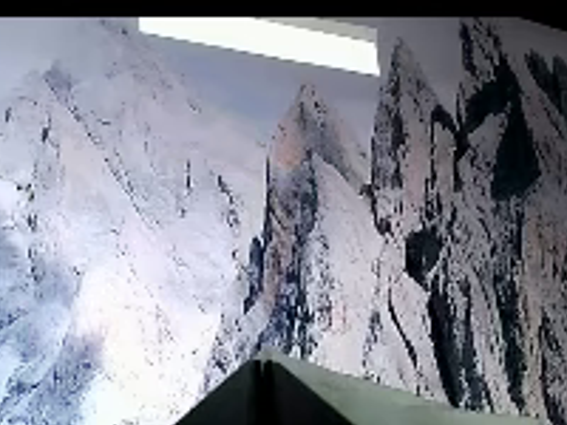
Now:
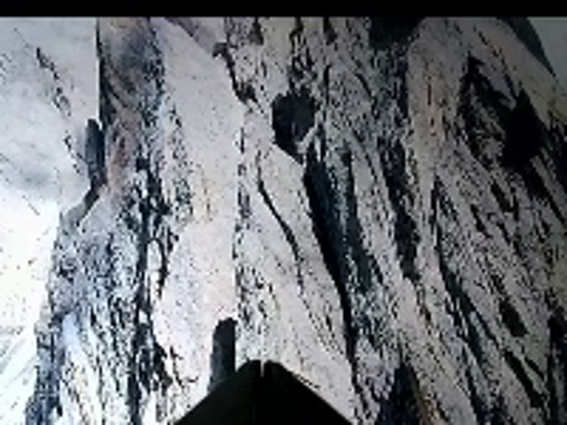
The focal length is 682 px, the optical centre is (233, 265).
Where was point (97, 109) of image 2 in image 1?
[261, 229]
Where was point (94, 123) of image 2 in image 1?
[257, 240]
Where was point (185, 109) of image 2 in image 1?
[333, 235]
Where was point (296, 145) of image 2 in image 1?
[423, 276]
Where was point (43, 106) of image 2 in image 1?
[219, 223]
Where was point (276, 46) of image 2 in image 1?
[412, 190]
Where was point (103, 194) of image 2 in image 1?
[258, 300]
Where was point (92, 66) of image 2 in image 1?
[260, 194]
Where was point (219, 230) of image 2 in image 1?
[352, 341]
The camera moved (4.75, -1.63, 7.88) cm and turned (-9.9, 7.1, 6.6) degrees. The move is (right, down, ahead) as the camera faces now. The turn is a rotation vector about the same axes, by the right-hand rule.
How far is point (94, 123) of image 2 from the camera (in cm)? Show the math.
Match in image 1: (257, 240)
Lens distortion: small
Without the rotation = (257, 240) rotated by (9.9, -7.1, -6.6) degrees = (162, 122)
Disparity in x = 162 - 94 = 68 px
Pixels from centre = 162 - 233 = -71 px
Depth = (focal length * move right - pixels from centre * move ahead) / disparity = (682 * 4.75 - (-71) * 7.88) / 68 = (3239.5 - (-559.48)) / 68 = 3798.98 / 68 = 55.9 cm
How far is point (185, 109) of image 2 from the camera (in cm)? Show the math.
Match in image 1: (333, 235)
Lens distortion: small
Without the rotation = (333, 235) rotated by (9.9, -7.1, -6.6) degrees = (238, 109)
Disparity in x = 238 - 185 = 53 px
Pixels from centre = 238 - 233 = 5 px
Depth = (focal length * move right - pixels from centre * move ahead) / disparity = (682 * 4.75 - 5 * 7.88) / 53 = (3239.5 - 39.4) / 53 = 3200.1 / 53 = 60.4 cm
